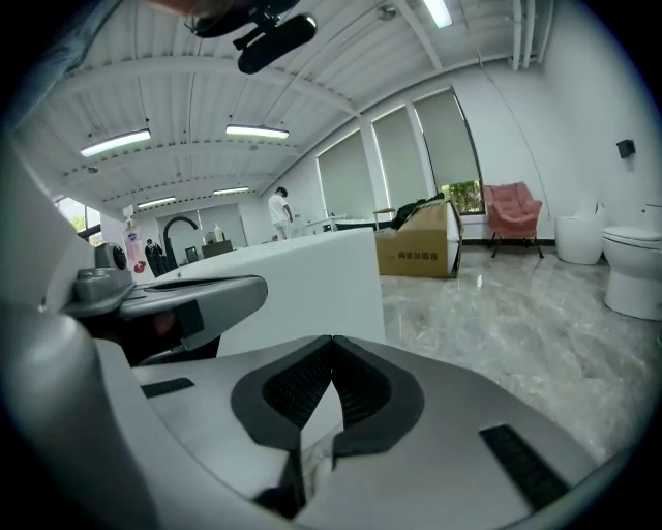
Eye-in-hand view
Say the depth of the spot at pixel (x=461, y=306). ~2.5 ft
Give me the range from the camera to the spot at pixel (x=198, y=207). ~14.3 ft
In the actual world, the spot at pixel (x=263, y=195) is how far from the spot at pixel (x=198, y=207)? ~8.1 ft
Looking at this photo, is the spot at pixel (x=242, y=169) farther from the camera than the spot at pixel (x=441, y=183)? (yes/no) yes
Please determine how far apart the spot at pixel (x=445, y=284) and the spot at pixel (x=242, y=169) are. ~18.0 ft
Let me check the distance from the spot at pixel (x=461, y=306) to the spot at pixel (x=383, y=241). ~3.0 ft
